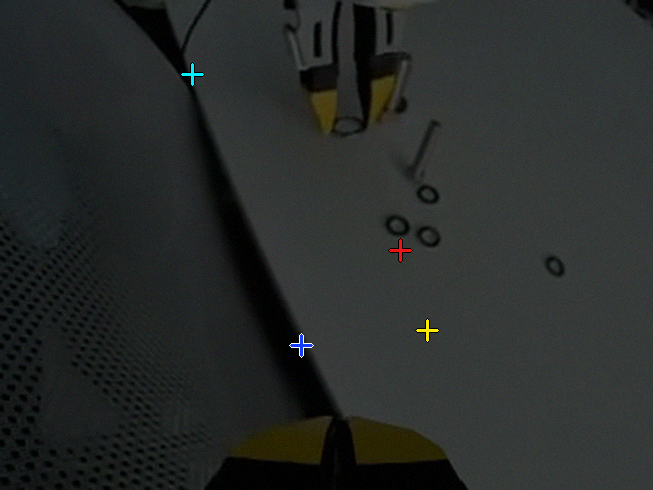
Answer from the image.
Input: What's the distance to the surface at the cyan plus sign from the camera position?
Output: about 37.2 centimeters
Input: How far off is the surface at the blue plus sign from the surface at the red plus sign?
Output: about 10.1 centimeters
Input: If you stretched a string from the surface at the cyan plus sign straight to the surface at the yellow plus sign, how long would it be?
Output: about 32.3 centimeters
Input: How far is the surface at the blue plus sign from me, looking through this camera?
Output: about 25.9 centimeters
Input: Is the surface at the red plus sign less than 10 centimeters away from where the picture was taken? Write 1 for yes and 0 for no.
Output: 0
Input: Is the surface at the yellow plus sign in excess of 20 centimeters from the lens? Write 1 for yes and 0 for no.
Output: 1
